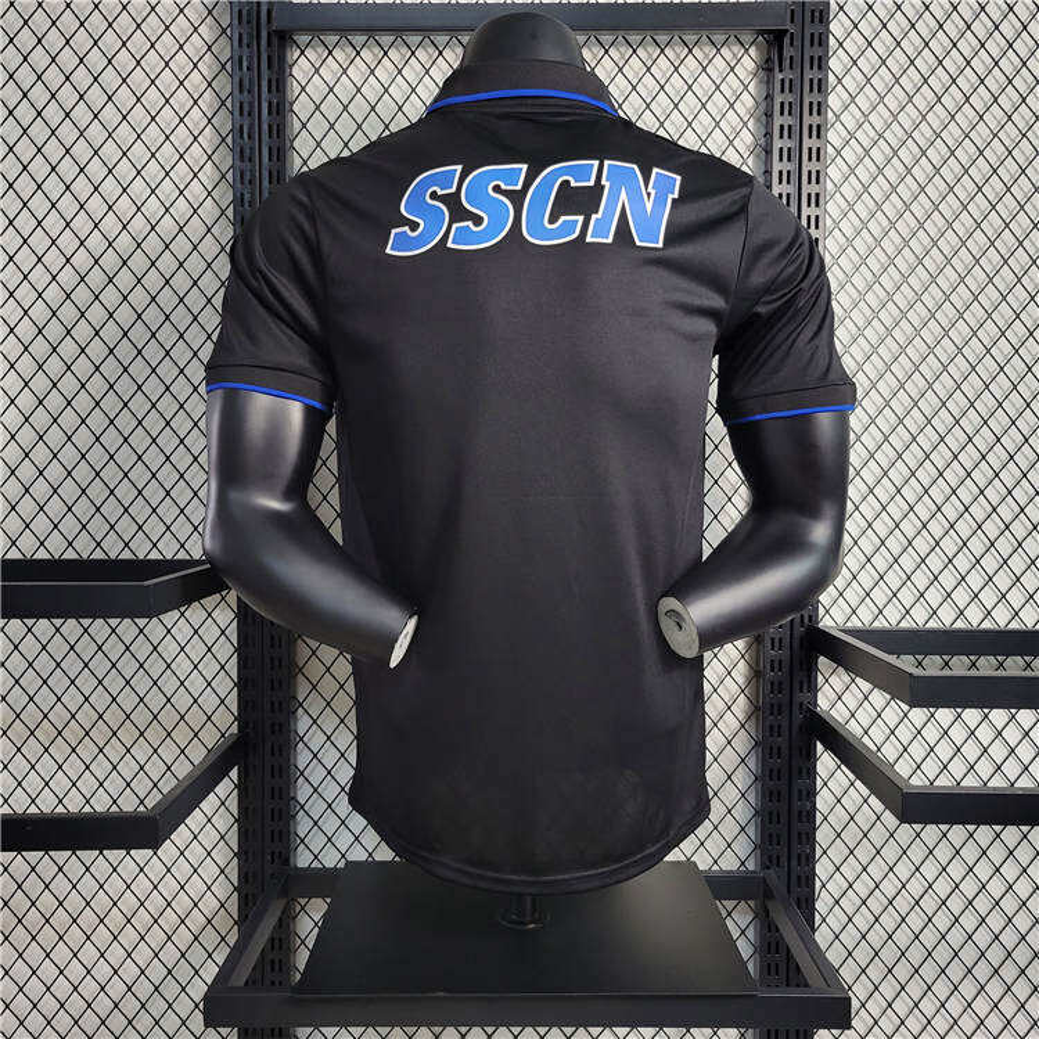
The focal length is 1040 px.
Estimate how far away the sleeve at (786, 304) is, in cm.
99.0
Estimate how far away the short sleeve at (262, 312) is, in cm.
100.0
